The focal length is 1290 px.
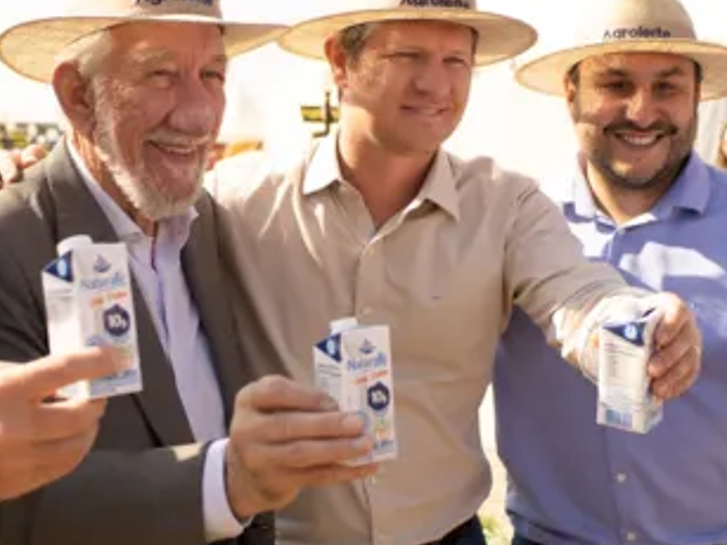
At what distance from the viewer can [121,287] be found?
2.11m

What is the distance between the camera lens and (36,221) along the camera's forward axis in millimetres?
2518

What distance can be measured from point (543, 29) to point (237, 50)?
2387 centimetres

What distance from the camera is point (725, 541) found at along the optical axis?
10.6 feet

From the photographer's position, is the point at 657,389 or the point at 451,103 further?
the point at 451,103

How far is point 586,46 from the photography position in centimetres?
352

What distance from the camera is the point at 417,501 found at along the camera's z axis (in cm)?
316

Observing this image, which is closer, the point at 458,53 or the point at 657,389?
the point at 657,389

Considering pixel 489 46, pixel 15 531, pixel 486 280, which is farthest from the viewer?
pixel 489 46

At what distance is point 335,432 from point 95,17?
1.11 meters

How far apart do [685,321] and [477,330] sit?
0.64 metres

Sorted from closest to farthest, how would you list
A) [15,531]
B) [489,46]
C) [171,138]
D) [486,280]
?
[15,531]
[171,138]
[486,280]
[489,46]

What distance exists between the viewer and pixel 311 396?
6.93 feet

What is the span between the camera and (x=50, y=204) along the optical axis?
2576 millimetres

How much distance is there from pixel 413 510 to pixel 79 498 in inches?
44.9

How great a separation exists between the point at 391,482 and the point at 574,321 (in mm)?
588

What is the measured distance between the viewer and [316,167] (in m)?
3.24

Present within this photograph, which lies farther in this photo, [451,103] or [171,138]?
[451,103]

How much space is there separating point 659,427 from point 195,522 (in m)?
1.48

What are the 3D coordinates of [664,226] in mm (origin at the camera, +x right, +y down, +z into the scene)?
(792, -123, 3424)

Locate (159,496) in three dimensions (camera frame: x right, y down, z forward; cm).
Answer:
(-35, 38, 219)

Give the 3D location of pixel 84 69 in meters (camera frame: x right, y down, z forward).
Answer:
(-0.60, -0.43, 2.74)

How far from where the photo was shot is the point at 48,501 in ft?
7.23
